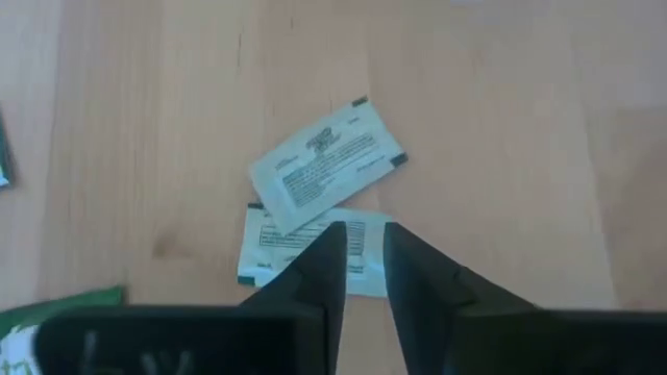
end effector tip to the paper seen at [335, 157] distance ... 49 millimetres
